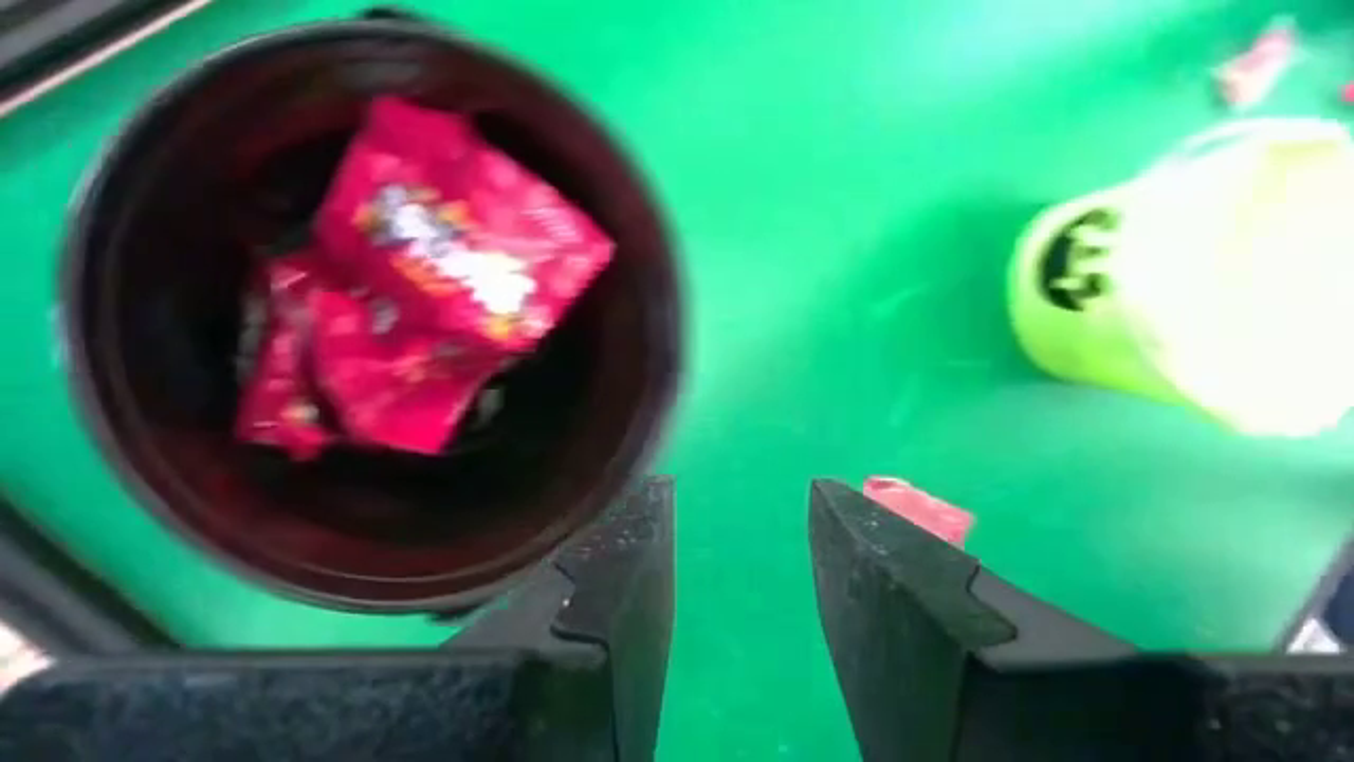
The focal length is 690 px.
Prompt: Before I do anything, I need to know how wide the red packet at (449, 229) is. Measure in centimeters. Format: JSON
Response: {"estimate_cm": 8.3}

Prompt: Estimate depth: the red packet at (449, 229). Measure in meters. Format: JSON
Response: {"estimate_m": 0.221}

